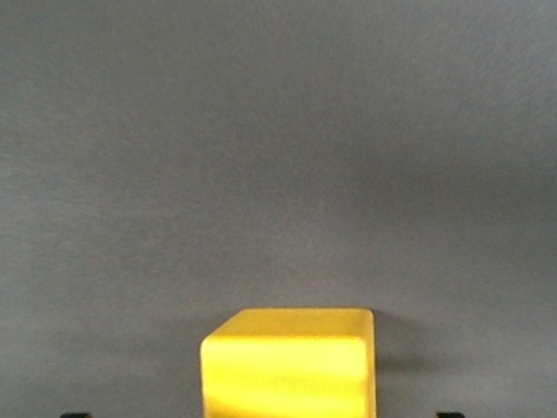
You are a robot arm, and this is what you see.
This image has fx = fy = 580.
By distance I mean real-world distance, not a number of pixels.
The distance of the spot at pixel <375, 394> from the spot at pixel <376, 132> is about 4 inches.
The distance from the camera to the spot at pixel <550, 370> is 8 inches.
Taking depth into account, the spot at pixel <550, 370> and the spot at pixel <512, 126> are 4 inches apart.
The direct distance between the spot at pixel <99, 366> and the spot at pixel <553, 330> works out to 7 inches.
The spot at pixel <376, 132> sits 8 inches from the camera.
